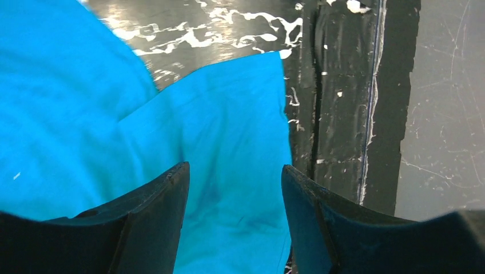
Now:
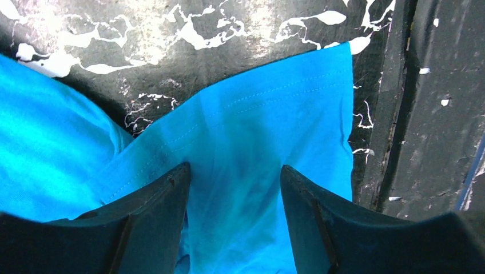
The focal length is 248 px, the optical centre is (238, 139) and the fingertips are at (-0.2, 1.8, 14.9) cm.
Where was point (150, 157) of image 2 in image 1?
[161, 110]
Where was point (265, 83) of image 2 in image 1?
[232, 70]
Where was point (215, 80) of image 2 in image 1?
[204, 65]
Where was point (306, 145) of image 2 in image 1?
[258, 113]
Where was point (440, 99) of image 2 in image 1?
[336, 91]
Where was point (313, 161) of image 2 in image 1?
[263, 125]
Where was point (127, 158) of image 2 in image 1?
[147, 108]
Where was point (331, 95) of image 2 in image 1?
[271, 81]
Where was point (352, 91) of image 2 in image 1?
[283, 80]
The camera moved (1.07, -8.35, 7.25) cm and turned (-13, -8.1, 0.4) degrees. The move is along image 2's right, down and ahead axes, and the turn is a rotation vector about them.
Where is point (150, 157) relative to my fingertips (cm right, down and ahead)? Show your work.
Same point in image 1: (161, 110)
Lens distortion: small
With the camera's turn undone = (161, 110) rotated by (13, 8.1, -0.4) degrees = (195, 53)
Parallax in y = 53 - 157 = -104 px
Pixels from centre = 53 - 139 = -86 px
Depth = (focal length * move down - pixels from centre * move ahead) / parallax = (248 * (-8.35) - (-86) * 7.25) / (-104) = (-2070.8 - (-623.5)) / (-104) = -1447.3 / (-104) = 13.9 cm
Right of the camera = (x - centre x) * depth / focal length = (150 - 238) * 13.9 / 248 = -4.9 cm
Down from the camera = (y - centre y) * depth / focal length = (157 - 139) * 13.9 / 248 = 1.0 cm
From the fingertips = (right, down, depth) - fingertips = (-4.9, 1.0, 13.9) - (-0.2, 1.8, 14.9) = (-4.7, -0.8, -1.0) cm
Between the fingers? maybe
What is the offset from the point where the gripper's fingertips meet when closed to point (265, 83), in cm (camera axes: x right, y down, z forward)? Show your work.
Same point in image 1: (232, 70)
Lens distortion: small
With the camera's turn undone = (232, 70) rotated by (13, 8.1, -0.4) degrees = (268, 3)
Parallax in y = 3 - 83 = -80 px
Pixels from centre = 3 - 139 = -136 px
Depth = (focal length * move down - pixels from centre * move ahead) / parallax = (248 * (-8.35) - (-136) * 7.25) / (-80) = (-2070.8 - (-986)) / (-80) = -1084.8 / (-80) = 13.6 cm
Right of the camera = (x - centre x) * depth / focal length = (265 - 238) * 13.6 / 248 = 1.5 cm
Down from the camera = (y - centre y) * depth / focal length = (83 - 139) * 13.6 / 248 = -3.1 cm
From the fingertips = (right, down, depth) - fingertips = (1.5, -3.1, 13.6) - (-0.2, 1.8, 14.9) = (1.7, -4.9, -1.3) cm
Between the fingers? no
